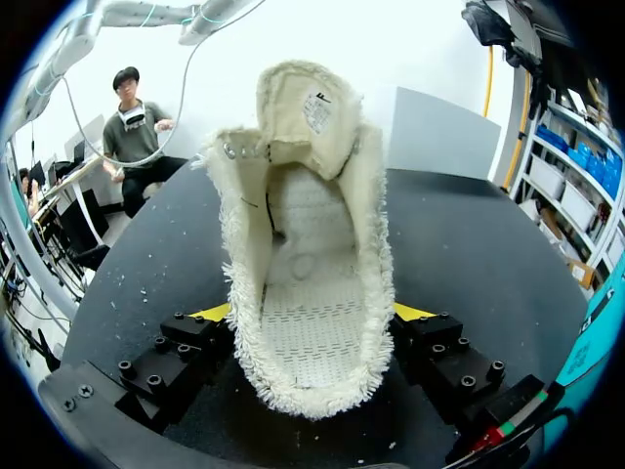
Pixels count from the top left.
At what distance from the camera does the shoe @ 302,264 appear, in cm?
approximately 14.1cm

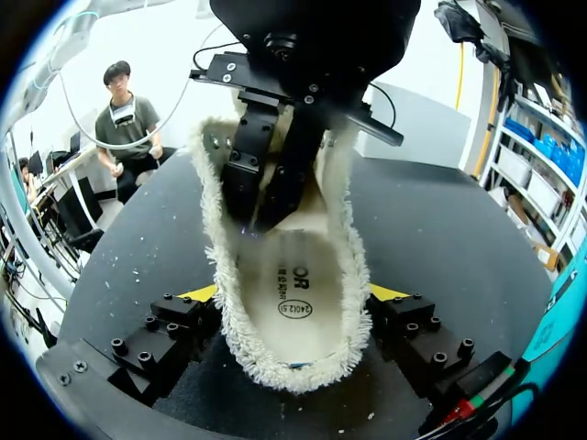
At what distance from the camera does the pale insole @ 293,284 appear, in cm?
approximately 10.3cm

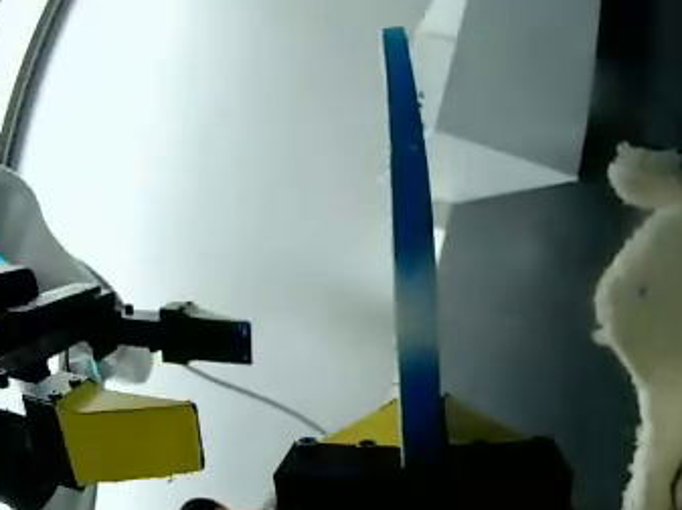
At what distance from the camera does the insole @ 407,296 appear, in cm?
approximately 9.0cm

